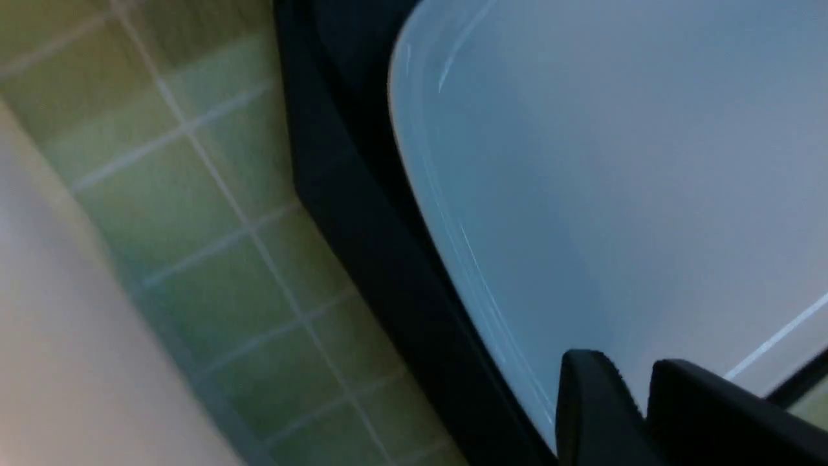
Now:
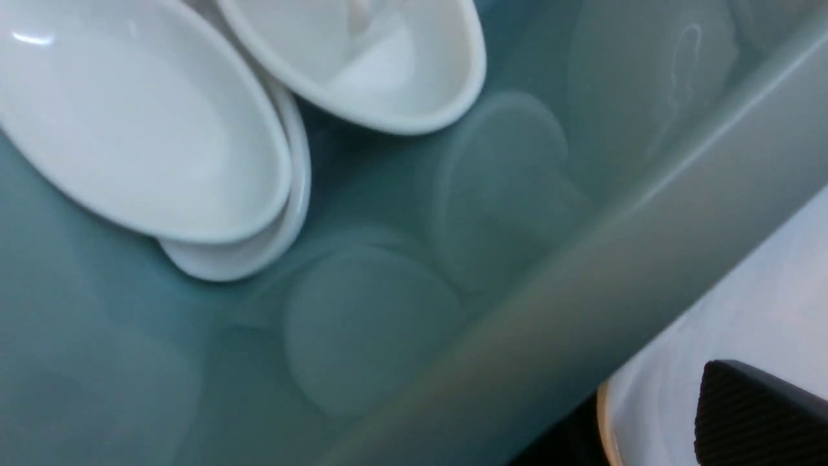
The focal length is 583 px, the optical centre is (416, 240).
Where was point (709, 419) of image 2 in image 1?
on the gripper
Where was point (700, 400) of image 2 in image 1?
on the gripper
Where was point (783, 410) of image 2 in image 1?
on the gripper
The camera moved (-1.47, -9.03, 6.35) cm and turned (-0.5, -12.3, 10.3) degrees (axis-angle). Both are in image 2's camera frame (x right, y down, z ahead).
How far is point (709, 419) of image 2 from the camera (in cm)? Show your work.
Match in image 1: it moves with the camera, so can't triangulate
Estimated depth ≈ 10.8 cm
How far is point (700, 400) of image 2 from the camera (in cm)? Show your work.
Match in image 1: it moves with the camera, so can't triangulate
Estimated depth ≈ 11.1 cm
